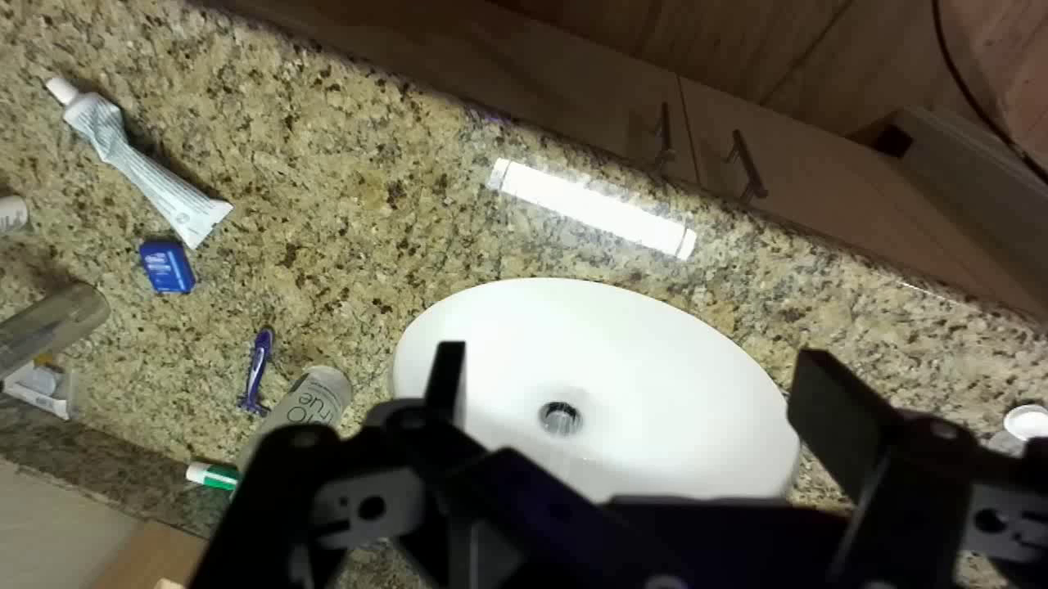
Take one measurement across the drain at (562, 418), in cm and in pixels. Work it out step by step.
Real size ≈ 4.5 cm
Edge pixels: (539, 418), (581, 418)
Size in pixels = 581 − 539 = 42 px
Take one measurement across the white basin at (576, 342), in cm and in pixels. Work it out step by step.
Real size ≈ 39.6 cm
Edge pixels: (436, 303), (791, 484)
Size in pixels = √((791 − 436)² + (484 − 303)²) = 398 px
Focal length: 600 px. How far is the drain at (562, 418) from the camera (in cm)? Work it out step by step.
Depth = focal length × real size ÷ size in pixels = 600 × 4.5 ÷ 42 = 64.3 cm
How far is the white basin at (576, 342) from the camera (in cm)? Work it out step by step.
Depth = focal length × real size ÷ size in pixels = 600 × 39.6 ÷ 398 = 59.7 cm
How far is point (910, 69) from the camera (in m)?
1.213
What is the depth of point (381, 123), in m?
0.489
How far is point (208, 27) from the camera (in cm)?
47.6
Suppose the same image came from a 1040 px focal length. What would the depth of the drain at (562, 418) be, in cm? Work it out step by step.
Depth = focal length × real size ÷ size in pixels = 1040 × 4.5 ÷ 42 = 111.4 cm
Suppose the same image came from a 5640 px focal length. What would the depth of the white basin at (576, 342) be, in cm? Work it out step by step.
Depth = focal length × real size ÷ size in pixels = 5640 × 39.6 ÷ 398 = 561.2 cm
